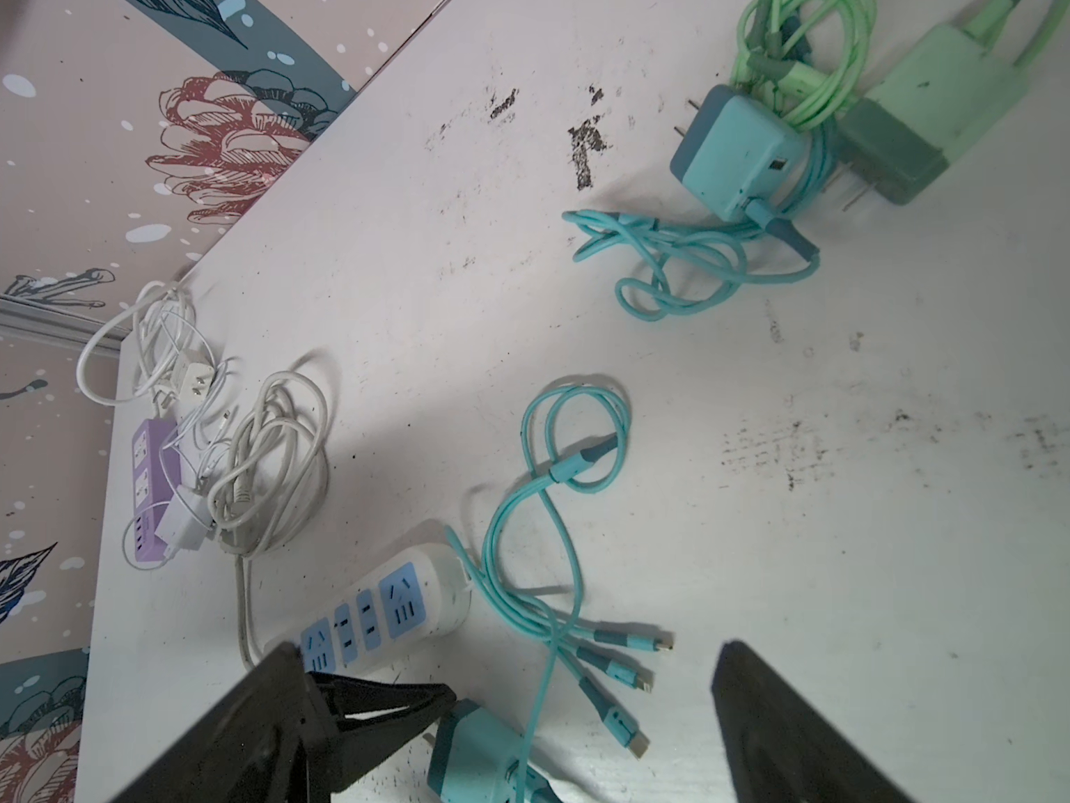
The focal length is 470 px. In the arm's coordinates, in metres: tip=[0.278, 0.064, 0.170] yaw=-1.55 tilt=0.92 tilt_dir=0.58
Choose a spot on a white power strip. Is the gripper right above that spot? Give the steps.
White power strip: pixel (381, 615)
Going straight down, the gripper lands at: (701, 589)
Gap right in the picture: about -0.189 m
Gap up in the picture: about -0.021 m
Picture right, in the arm's axes = (cos(yaw), sin(yaw)) = (cos(-1.55), sin(-1.55)) = (0.021, -1.000)
Picture up, in the arm's axes = (-sin(yaw), cos(yaw)) = (1.000, 0.021)
Move = gap right * picture right + gap up * picture up = -0.189 * (0.021, -1.000) + (-0.021) * (1.000, 0.021) = (-0.025, 0.189) m
Goal = tip + move = (0.278, 0.064) + (-0.025, 0.189) = (0.253, 0.253) m
Distance to move = sqrt((-0.025)^2 + 0.189^2) = 0.191 m
Lined up (within 0.02 m)? 0.191 >= 0.02, so no
